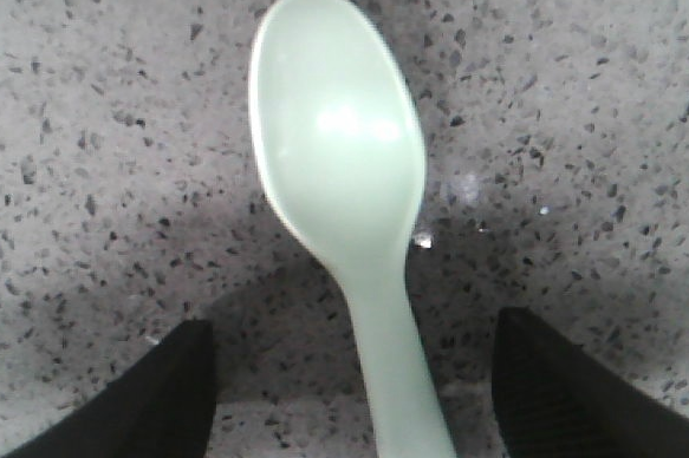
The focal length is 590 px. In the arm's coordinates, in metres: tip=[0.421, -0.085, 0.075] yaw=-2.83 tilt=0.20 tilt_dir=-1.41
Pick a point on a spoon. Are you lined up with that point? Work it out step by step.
Spoon: pixel (338, 143)
Where the gripper would land: (347, 332)
Error right in the picture ≈ -0.002 m
Error up in the picture ≈ 0.043 m
Picture right, in the arm's axes = (cos(yaw), sin(yaw)) = (cos(-2.83), sin(-2.83)) = (-0.952, -0.307)
Picture up, in the arm's axes = (-sin(yaw), cos(yaw)) = (0.307, -0.952)
Move = error right × picture right + error up × picture up = -0.002 × (-0.952, -0.307) + 0.043 × (0.307, -0.952) = (0.015, -0.040) m
Target = tip + move = (0.421, -0.085) + (0.015, -0.040) = (0.436, -0.125) m
Length of the move = √(0.015² + (-0.040)²) = 0.043 m
Lined up (within 0.02 m)? 0.043 ≥ 0.02, so no
